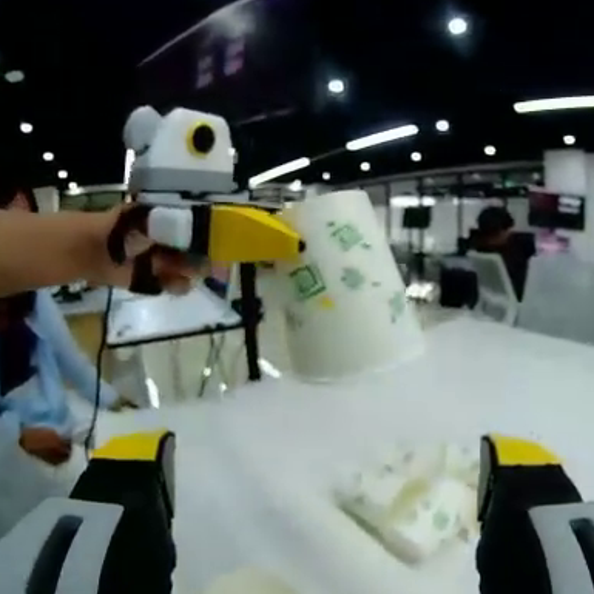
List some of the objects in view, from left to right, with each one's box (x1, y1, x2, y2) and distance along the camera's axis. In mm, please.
- computer monitor: [403, 207, 430, 230], 4745 mm
- office chair: [467, 251, 518, 326], 2097 mm
- computer monitor: [528, 190, 585, 231], 2352 mm

